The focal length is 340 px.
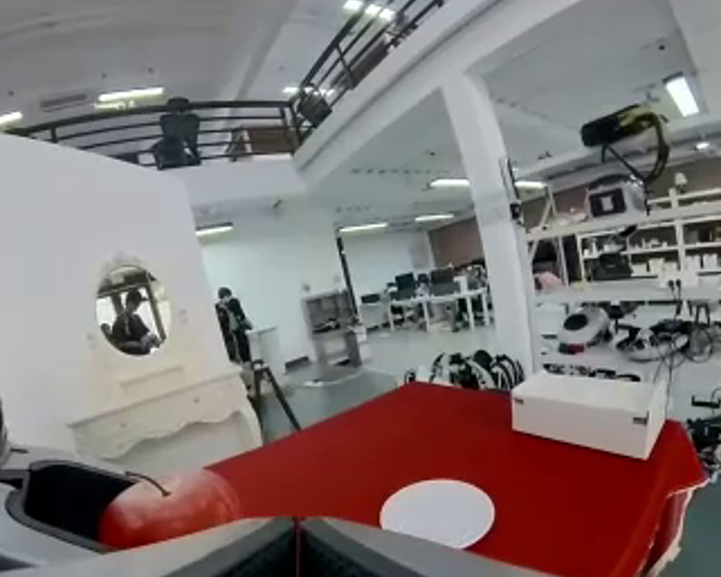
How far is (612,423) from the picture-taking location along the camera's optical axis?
446 mm

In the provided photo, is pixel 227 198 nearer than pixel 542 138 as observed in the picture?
Yes

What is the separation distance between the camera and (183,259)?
6.906 feet

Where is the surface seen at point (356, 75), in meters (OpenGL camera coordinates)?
(0.005, 2.356, -3.590)

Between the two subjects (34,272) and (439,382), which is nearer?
(34,272)

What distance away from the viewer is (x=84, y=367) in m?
1.543

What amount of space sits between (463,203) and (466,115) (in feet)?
13.374

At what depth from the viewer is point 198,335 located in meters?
2.049

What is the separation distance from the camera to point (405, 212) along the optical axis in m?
5.978

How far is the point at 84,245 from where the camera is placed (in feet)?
5.450

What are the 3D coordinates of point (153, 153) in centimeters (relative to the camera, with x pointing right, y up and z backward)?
(-248.7, 179.0, -375.0)

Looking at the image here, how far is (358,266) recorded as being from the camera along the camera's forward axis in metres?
5.965

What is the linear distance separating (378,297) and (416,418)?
5.267 m

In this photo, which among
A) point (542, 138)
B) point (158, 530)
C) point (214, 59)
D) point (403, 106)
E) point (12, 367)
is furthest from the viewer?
point (214, 59)

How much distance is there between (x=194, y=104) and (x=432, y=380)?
4.156 meters

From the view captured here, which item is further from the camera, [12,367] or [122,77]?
[122,77]

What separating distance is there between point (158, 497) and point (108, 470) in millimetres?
45

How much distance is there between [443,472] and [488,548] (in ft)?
0.620

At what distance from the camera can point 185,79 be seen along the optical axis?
18.313 feet

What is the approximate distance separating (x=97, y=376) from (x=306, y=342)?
371.7 cm

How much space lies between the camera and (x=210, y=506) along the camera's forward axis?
0.458 feet

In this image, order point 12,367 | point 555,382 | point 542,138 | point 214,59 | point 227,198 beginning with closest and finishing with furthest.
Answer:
point 555,382 < point 12,367 < point 227,198 < point 542,138 < point 214,59

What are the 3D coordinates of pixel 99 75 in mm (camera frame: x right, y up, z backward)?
(-4258, 3971, -4575)
